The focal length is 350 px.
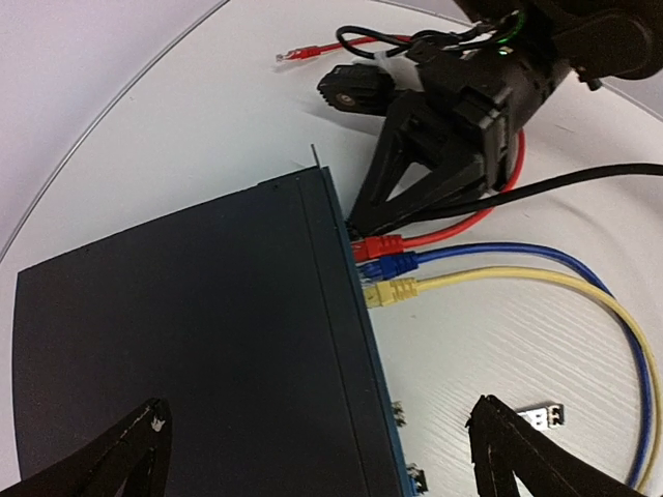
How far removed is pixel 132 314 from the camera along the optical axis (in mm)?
200

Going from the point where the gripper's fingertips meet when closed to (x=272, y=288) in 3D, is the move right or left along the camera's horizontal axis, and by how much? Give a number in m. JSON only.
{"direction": "left", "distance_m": 0.026}

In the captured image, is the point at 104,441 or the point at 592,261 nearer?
the point at 104,441

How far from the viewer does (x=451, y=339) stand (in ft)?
0.670

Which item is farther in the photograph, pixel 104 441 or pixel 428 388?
pixel 428 388

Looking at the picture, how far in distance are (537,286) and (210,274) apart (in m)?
0.208

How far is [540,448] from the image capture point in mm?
60

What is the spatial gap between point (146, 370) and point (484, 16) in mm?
297

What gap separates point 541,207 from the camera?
0.224 metres

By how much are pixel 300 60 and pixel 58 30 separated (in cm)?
30.0

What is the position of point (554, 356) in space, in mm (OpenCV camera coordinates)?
(149, 73, 185)

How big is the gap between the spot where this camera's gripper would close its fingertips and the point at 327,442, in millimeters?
73

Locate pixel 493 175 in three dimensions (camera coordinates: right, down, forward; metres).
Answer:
(0.103, -0.040, 0.192)

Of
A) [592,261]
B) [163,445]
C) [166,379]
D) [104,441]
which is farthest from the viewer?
[592,261]

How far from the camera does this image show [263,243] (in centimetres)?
20.2

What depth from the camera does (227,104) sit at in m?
0.320

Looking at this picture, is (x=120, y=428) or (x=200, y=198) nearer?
(x=120, y=428)

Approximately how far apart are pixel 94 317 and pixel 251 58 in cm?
29.7

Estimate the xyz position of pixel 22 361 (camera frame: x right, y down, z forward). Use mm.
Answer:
(-239, 96, 202)

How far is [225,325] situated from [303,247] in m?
0.061

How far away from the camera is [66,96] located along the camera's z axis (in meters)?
0.344

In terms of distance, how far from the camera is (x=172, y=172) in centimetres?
29.9

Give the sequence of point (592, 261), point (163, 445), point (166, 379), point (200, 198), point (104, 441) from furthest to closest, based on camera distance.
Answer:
point (200, 198), point (592, 261), point (166, 379), point (163, 445), point (104, 441)

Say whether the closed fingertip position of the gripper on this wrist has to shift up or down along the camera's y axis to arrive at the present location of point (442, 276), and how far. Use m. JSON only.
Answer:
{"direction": "up", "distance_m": 0.031}

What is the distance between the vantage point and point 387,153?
0.201m

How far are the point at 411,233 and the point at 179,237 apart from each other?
0.153 meters

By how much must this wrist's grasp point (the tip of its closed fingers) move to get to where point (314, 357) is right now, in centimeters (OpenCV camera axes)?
(-0.3, 0.4, 7.6)
